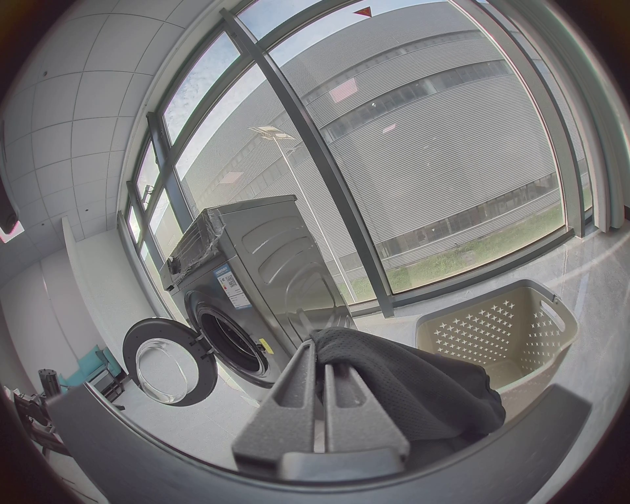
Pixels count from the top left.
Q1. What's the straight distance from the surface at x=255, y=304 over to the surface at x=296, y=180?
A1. 86.8 cm.

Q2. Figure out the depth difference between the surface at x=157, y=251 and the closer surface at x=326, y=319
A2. 163.9 cm.

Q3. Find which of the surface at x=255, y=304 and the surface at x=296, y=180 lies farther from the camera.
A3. The surface at x=296, y=180.

